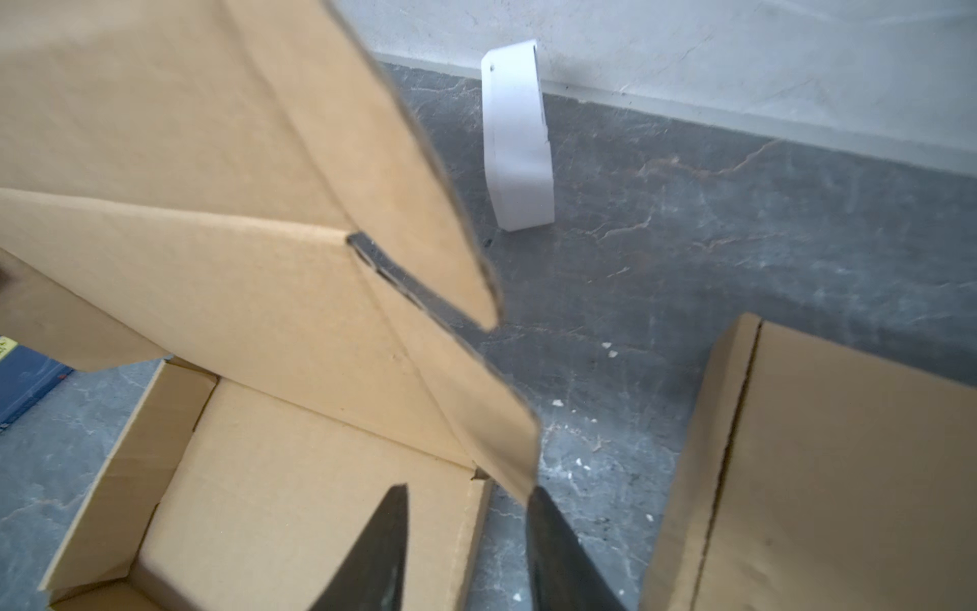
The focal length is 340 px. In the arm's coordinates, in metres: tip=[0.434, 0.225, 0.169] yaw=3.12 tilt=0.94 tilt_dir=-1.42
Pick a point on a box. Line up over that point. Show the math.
Box: pixel (822, 510)
Where the gripper would land: (516, 490)
Offset right in the image ≈ 0.140 m
Offset up in the image ≈ -0.006 m
Image right, in the arm's axes = (cos(yaw), sin(yaw)) = (cos(3.12), sin(3.12)) = (-1.000, 0.022)
Image up, in the arm's axes = (-sin(yaw), cos(yaw)) = (-0.022, -1.000)
Move = offset right * image right + offset up * image up = 0.140 * (-1.000, 0.022) + (-0.006) * (-0.022, -1.000) = (-0.140, 0.009) m
New position = tip + move = (0.434, 0.225) + (-0.140, 0.009) = (0.294, 0.234) m
Length of the move = sqrt((-0.140)^2 + 0.009^2) = 0.140 m
Lined up to begin with (within 0.02 m)? 0.140 >= 0.02, so no
